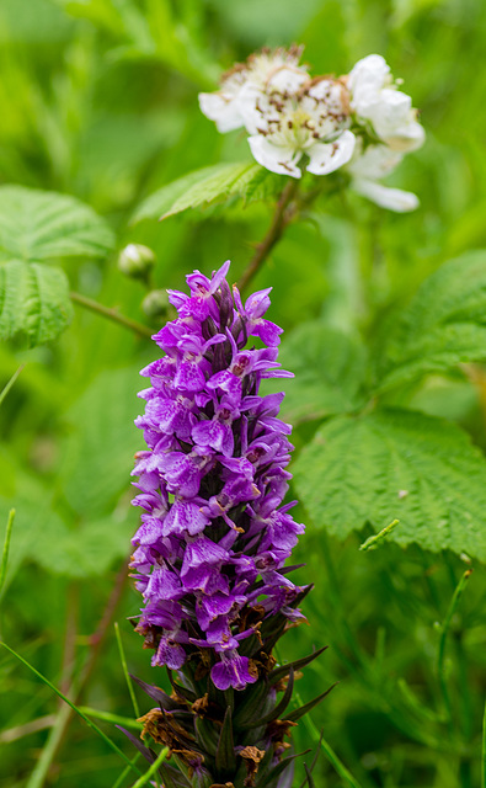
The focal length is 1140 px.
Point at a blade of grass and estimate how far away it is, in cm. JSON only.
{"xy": [444, 639], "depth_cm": 27.8}
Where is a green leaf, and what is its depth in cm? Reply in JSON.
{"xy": [209, 188], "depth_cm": 29.3}
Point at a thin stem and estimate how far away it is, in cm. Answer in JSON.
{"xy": [271, 233], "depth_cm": 32.4}
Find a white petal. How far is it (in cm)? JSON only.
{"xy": [386, 196], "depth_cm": 33.4}
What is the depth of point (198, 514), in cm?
23.1
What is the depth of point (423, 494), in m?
0.297
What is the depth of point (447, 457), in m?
0.312
